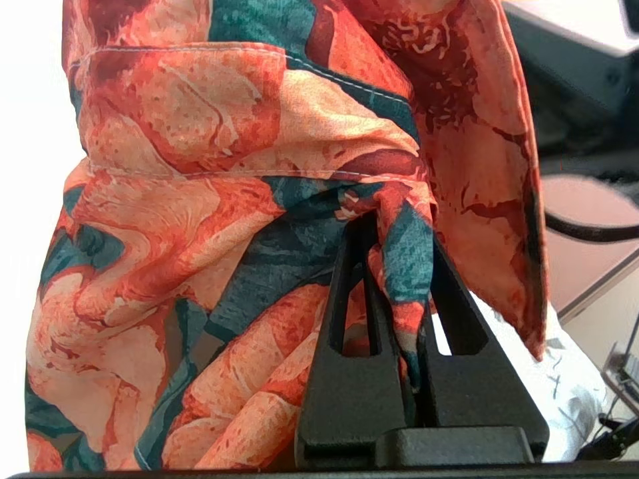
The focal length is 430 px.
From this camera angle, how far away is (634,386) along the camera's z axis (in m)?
1.037

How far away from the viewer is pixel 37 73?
30.77 inches

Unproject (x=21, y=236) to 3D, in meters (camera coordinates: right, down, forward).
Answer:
(-0.370, -0.004, 0.558)

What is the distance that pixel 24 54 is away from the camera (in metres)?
0.750

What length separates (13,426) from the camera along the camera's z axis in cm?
39.5

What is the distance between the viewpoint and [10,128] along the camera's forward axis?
702 mm

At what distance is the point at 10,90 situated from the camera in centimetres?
76.5

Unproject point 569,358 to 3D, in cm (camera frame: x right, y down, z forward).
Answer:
(85.9, 41.0, 140.7)

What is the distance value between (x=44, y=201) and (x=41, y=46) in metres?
0.324

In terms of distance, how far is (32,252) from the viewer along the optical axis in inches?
21.67

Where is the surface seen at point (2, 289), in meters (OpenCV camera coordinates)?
(-0.346, 0.055, 0.491)

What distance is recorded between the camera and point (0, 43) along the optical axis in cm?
71.8

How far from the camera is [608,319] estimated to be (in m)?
2.572
